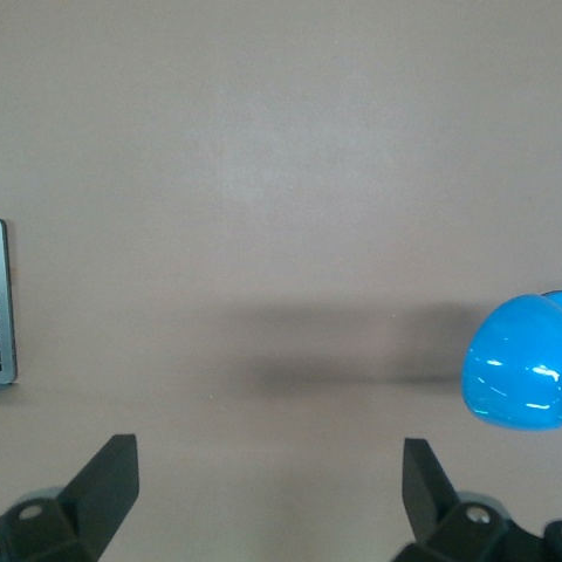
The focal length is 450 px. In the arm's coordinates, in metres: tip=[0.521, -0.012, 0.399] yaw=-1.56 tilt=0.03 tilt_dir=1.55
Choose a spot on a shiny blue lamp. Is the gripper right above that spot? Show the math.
Shiny blue lamp: pixel (545, 368)
Spot straight below the gripper: (302, 293)
Gap right in the image ≈ 0.186 m
Gap up in the image ≈ -0.026 m
Image right, in the arm's axes = (cos(yaw), sin(yaw)) = (cos(-1.56), sin(-1.56)) = (0.011, -1.000)
Image up, in the arm's axes = (-sin(yaw), cos(yaw)) = (1.000, 0.011)
Move = gap right * image right + gap up * image up = 0.186 * (0.011, -1.000) + (-0.026) * (1.000, 0.011) = (-0.024, -0.186) m
Goal = tip + move = (0.521, -0.012) + (-0.024, -0.186) = (0.497, -0.198) m
Length of the move = sqrt((-0.024)^2 + (-0.186)^2) = 0.188 m
Lined up (within 0.02 m)? 0.188 >= 0.02, so no
